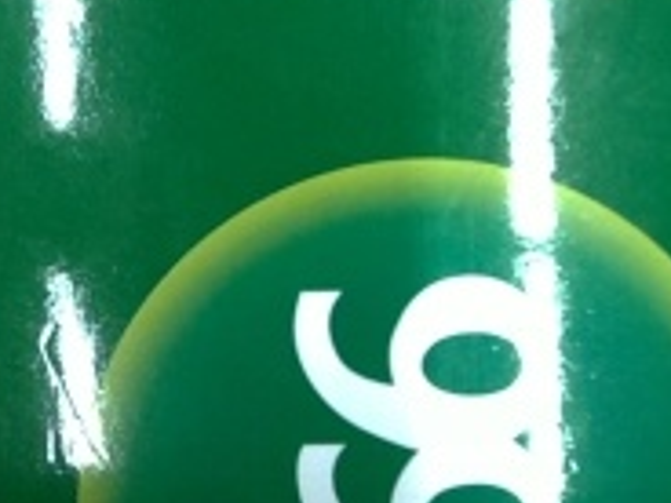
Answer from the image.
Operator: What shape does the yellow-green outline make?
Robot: It makes a curved arc, like part of a circle.
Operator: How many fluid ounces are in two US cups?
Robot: There are 16 US fluid ounces in two US cups.
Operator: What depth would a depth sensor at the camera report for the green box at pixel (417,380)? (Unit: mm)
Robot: 64mm
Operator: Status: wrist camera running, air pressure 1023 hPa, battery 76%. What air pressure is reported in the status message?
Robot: The reported air pressure is 1023 hPa.
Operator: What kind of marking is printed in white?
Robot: Large, rounded characters are printed in white, turned sideways and partly cut off.
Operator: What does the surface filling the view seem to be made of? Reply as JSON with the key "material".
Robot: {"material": "glossy plastic or coated card"}
